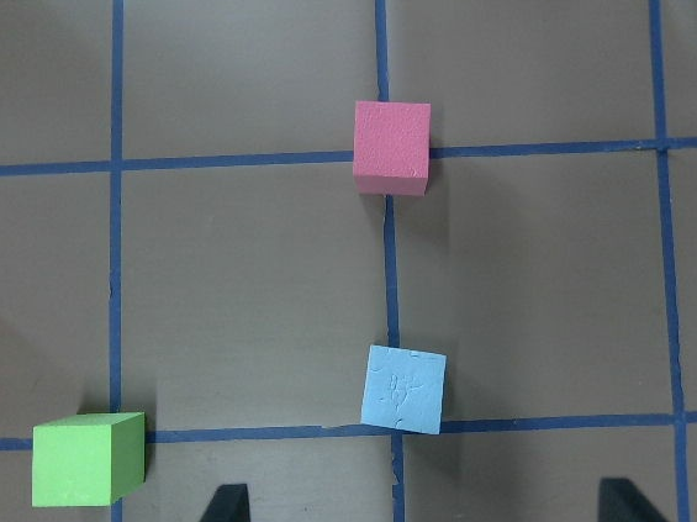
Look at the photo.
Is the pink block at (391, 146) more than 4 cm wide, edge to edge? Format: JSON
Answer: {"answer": true}
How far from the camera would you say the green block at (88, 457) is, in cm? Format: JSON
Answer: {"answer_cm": 42.7}
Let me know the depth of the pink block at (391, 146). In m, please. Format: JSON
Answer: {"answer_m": 0.444}
